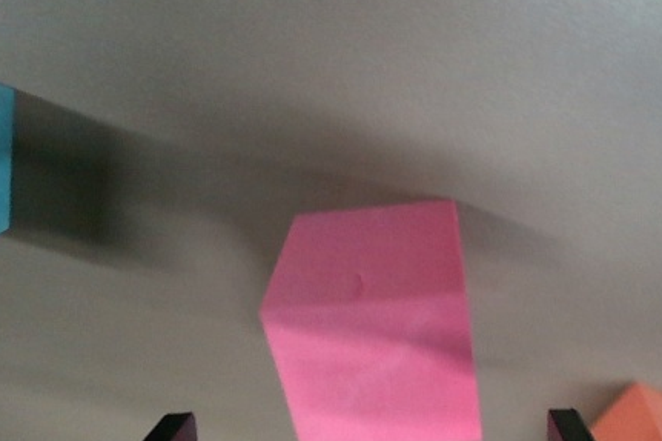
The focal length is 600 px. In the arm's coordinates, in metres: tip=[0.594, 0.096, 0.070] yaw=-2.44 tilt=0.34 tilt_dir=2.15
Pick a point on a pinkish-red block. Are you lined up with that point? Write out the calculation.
Pinkish-red block: pixel (364, 311)
Going straight down, the gripper lands at: (378, 384)
Gap right in the image ≈ -0.003 m
Gap up in the image ≈ 0.026 m
Image right, in the arm's axes = (cos(yaw), sin(yaw)) = (cos(-2.44), sin(-2.44)) = (-0.764, -0.645)
Image up, in the arm's axes = (-sin(yaw), cos(yaw)) = (0.645, -0.764)
Move = gap right × image right + gap up × image up = -0.003 × (-0.764, -0.645) + 0.026 × (0.645, -0.764) = (0.019, -0.018) m
New position = tip + move = (0.594, 0.096) + (0.019, -0.018) = (0.613, 0.078) m
Distance to move = √(0.019² + (-0.018)²) = 0.026 m
Lined up (within 0.02 m)? 0.026 ≥ 0.02, so no
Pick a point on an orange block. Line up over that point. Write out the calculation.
Orange block: pixel (653, 437)
Going straight down, the gripper lands at: (378, 384)
Gap right in the image ≈ 0.103 m
Gap up in the image ≈ -0.059 m
Image right, in the arm's axes = (cos(yaw), sin(yaw)) = (cos(-2.44), sin(-2.44)) = (-0.764, -0.645)
Image up, in the arm's axes = (-sin(yaw), cos(yaw)) = (0.645, -0.764)
Move = gap right × image right + gap up × image up = 0.103 × (-0.764, -0.645) + (-0.059) × (0.645, -0.764) = (-0.117, -0.021) m
New position = tip + move = (0.594, 0.096) + (-0.117, -0.021) = (0.477, 0.075) m
Distance to move = √((-0.117)² + (-0.021)²) = 0.119 m
Lined up to begin with (within 0.02 m)? 0.119 ≥ 0.02, so no
